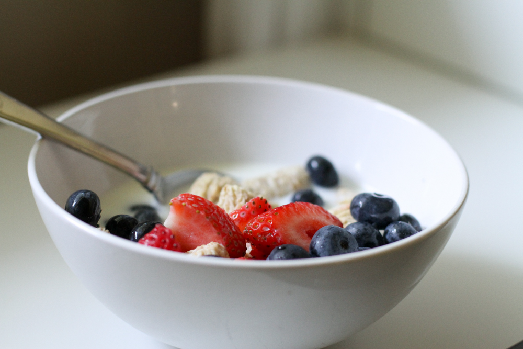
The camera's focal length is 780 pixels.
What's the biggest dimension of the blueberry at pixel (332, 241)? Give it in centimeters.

1.5 cm

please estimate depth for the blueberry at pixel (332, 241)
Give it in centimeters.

25.6 cm

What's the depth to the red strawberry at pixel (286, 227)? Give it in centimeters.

27.3 cm

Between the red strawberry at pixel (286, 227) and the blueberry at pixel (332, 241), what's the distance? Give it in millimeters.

23 mm

